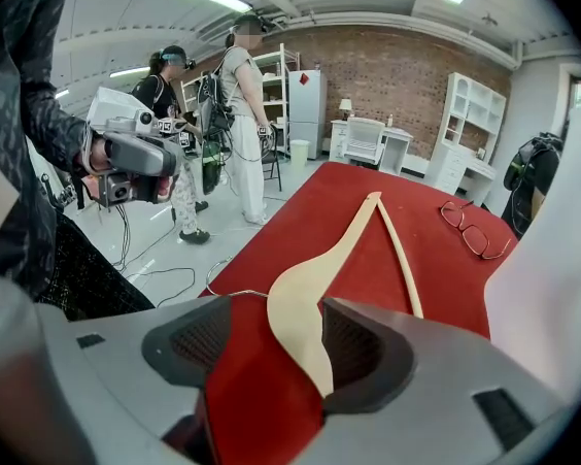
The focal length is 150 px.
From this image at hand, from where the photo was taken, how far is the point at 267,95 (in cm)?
264.1

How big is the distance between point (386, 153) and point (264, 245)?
2.992m

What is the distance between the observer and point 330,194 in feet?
1.018

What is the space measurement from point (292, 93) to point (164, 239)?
116.40 inches

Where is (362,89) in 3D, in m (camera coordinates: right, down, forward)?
(1.392, -2.561, 2.092)

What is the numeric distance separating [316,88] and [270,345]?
3074 mm

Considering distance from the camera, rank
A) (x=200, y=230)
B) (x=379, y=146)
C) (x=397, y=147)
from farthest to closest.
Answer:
(x=397, y=147) > (x=379, y=146) > (x=200, y=230)

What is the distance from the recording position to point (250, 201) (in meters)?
1.270

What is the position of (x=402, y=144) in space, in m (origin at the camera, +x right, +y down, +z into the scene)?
(1.832, -1.351, 2.032)

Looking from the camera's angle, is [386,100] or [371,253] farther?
[386,100]

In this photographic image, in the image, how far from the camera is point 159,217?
1.532 metres

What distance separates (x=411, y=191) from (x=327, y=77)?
3.390 meters

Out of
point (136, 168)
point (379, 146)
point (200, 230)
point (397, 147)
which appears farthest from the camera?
point (397, 147)

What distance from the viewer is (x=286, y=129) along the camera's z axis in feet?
8.754

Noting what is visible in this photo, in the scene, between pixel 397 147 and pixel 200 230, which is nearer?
pixel 200 230

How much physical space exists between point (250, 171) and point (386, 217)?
104.3 centimetres

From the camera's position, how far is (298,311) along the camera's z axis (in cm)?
14.5

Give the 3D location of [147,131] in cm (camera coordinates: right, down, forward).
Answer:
(-18.0, -12.7, 12.7)

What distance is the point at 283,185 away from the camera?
6.925ft

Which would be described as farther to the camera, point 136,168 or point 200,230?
point 200,230

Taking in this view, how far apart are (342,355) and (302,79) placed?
124.64 inches

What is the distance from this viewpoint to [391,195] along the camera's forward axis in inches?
12.22

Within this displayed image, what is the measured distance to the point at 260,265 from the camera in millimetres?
190
